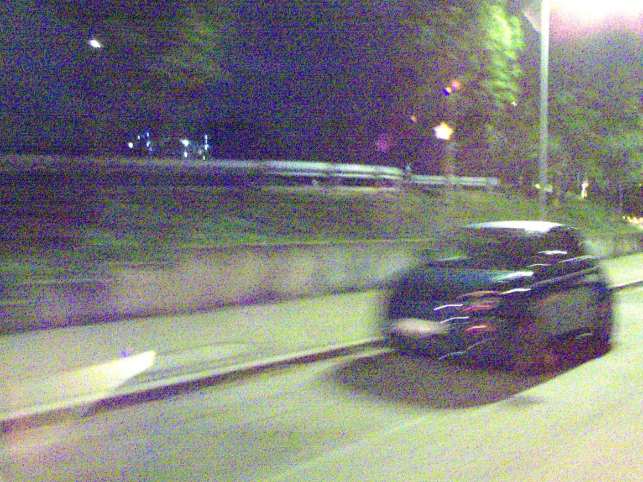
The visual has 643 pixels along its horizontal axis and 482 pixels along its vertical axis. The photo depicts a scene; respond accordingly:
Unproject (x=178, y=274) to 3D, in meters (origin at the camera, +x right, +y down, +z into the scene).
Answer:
(-2.03, 0.46, 7.68)

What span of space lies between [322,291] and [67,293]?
4.43 meters

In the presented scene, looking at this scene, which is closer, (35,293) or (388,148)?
(35,293)

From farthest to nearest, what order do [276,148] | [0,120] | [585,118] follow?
[276,148] → [585,118] → [0,120]

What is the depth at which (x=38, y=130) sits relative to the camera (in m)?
17.4

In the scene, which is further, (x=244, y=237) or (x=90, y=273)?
(x=244, y=237)

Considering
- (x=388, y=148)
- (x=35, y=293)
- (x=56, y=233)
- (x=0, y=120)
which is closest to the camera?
(x=35, y=293)

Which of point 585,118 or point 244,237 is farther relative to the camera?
point 585,118

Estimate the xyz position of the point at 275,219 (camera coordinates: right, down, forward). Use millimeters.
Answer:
(-882, -394, 10351)

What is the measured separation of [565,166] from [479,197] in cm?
629

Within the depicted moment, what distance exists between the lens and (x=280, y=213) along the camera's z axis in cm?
1063

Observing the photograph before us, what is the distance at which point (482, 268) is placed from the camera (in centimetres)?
594

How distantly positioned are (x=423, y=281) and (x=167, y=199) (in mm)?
5732

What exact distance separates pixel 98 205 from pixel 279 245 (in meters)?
3.03

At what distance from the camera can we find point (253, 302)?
8.62 metres

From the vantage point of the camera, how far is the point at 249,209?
10.3 meters

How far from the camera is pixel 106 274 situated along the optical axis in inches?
276

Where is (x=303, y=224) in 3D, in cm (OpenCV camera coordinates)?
(-34, -30, 1037)

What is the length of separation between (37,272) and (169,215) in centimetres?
277

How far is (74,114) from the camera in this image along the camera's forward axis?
17.9m

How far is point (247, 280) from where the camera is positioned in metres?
8.55

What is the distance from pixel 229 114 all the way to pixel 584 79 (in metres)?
60.0

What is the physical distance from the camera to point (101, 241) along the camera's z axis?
7725 millimetres
